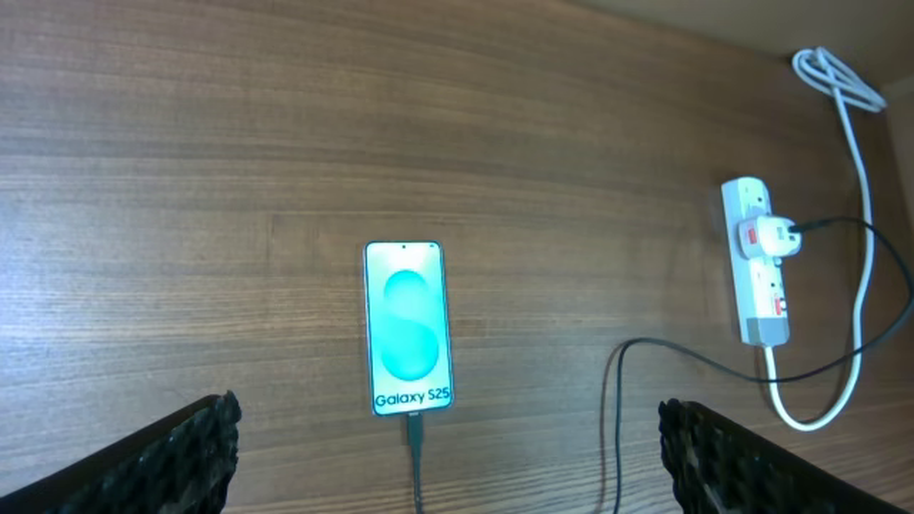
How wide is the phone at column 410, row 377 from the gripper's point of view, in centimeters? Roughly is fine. About 7 cm across.
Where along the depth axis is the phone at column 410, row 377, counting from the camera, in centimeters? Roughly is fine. 39 cm, roughly.
